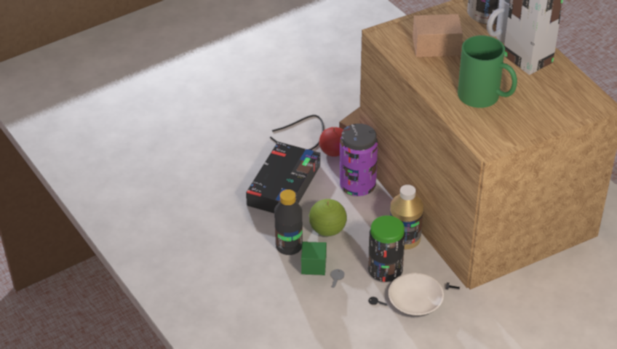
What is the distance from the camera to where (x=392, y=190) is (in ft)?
8.61

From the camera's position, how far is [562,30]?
14.152ft

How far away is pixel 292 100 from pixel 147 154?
36.4 centimetres

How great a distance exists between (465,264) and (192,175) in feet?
2.09

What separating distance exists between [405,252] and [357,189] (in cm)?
18.4

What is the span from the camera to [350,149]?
8.385ft

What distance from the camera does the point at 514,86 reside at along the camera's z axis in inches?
89.82

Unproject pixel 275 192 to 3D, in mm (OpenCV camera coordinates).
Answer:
(-68, 37, 2594)

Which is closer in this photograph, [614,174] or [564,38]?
[614,174]

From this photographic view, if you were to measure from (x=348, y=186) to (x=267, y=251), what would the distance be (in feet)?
0.76

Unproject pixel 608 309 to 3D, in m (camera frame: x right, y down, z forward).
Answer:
(0.576, 0.259, 2.410)

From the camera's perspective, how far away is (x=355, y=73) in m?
2.94

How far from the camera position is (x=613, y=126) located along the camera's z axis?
233.6cm

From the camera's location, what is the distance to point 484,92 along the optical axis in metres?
2.30

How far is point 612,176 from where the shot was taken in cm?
378.4

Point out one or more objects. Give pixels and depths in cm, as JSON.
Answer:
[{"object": "box", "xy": [437, 35], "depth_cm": 240.5}, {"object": "bottle", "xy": [409, 214], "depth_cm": 246.4}]

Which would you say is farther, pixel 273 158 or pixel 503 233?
pixel 273 158

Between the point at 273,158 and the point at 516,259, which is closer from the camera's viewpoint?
the point at 516,259
